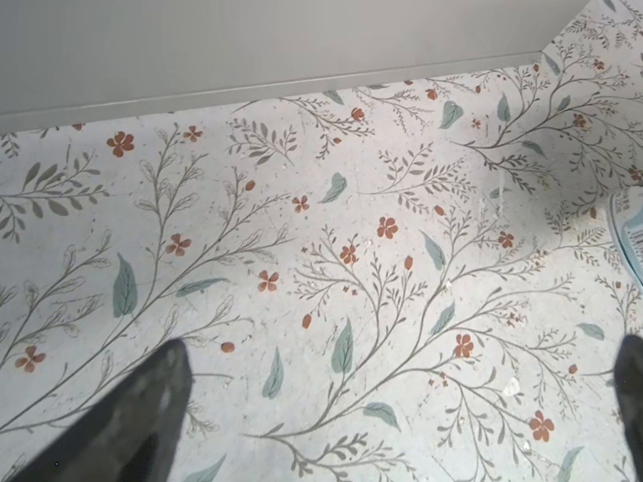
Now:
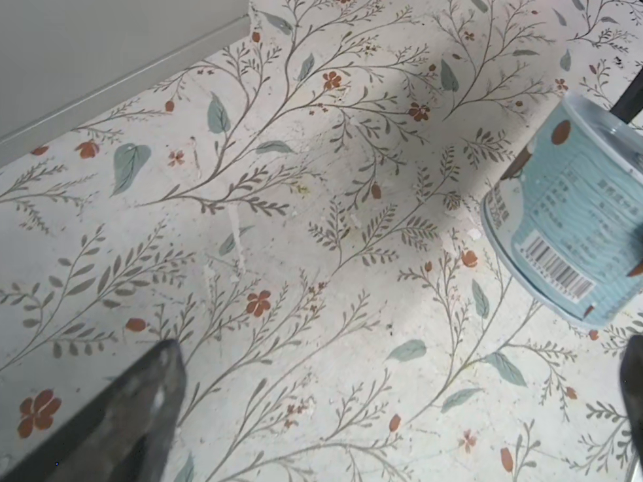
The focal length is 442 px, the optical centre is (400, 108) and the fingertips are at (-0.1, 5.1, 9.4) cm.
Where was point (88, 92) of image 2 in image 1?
[440, 61]
